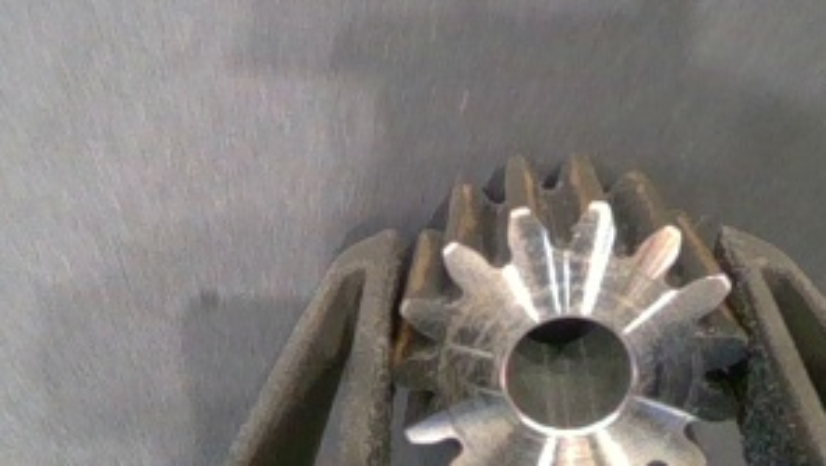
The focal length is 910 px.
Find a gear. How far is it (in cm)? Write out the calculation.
Location: (565, 375)
Endpoints: (439, 341), (696, 378)
Span in pixels = √((696 − 439)² + (378 − 341)²) = 260 px
Real span ≈ 3.0 cm
Distance from the camera = focal length × real span / span in pixels = 910 × 3.0 / 260 = 10.5 cm
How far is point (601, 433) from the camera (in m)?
0.106
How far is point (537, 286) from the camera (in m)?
0.104
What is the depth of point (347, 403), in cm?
9.0
